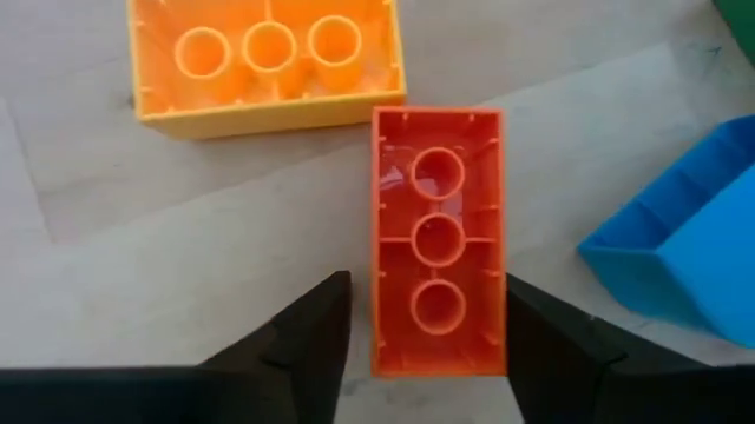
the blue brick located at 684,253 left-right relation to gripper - right
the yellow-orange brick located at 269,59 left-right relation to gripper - left
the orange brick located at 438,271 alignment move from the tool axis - right 0.003 m, up 0.013 m
